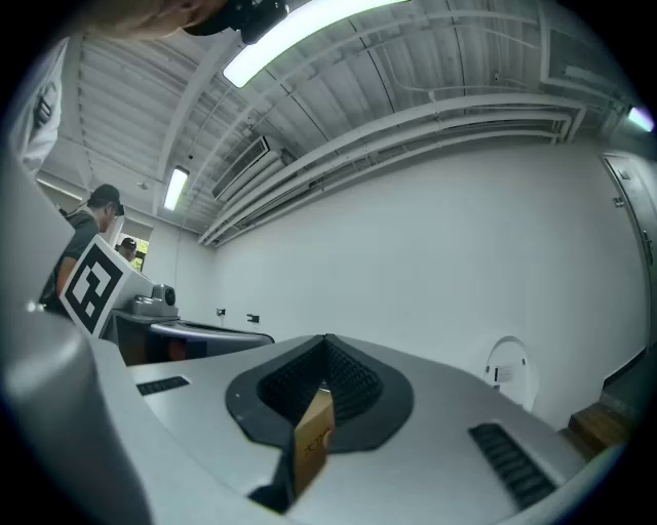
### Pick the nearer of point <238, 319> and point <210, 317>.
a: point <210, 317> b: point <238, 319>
b

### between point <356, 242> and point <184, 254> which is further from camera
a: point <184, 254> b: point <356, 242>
a

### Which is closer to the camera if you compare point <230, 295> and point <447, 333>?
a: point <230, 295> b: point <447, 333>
b

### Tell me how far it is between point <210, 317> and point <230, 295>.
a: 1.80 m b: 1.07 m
b

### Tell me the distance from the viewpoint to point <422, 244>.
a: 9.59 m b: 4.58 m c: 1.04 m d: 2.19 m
c

